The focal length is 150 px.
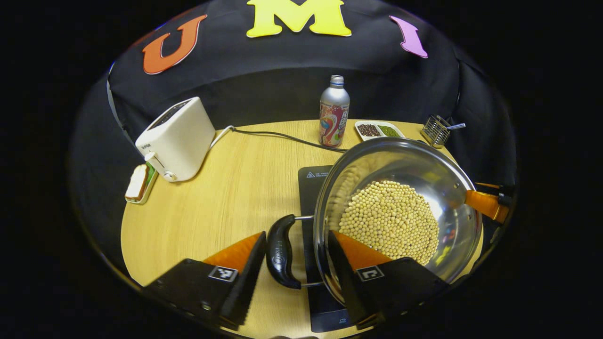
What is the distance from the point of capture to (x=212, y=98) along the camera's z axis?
405mm

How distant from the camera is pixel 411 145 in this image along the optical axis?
0.171m

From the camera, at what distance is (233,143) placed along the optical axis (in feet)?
1.302

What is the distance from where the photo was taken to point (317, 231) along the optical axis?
0.390 ft

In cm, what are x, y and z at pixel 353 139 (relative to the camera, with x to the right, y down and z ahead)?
(14.0, -10.0, 37.6)

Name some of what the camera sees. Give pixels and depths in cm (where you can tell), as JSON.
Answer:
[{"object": "wire utensil holder", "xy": [435, 129]}, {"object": "white toaster", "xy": [176, 139], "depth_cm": 23.4}, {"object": "round wooden table", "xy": [226, 188]}, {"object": "black induction cooktop", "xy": [311, 188]}, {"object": "drink bottle", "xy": [334, 112], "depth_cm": 28.1}]

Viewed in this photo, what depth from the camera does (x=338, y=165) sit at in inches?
6.05

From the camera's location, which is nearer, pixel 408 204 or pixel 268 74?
pixel 408 204

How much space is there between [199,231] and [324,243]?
0.248 metres

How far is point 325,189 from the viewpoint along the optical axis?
14.0cm

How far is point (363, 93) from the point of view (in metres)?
0.475

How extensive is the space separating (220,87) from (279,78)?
204mm

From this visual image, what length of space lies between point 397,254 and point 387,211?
76 mm

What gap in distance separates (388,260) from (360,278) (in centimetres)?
3.3

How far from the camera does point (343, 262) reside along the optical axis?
0.089 m

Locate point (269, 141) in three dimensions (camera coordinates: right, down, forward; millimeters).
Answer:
(-84, -93, 390)

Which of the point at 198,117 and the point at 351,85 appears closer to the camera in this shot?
the point at 198,117

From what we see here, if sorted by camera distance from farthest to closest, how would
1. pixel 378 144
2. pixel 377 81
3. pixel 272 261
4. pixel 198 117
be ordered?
1. pixel 377 81
2. pixel 198 117
3. pixel 378 144
4. pixel 272 261
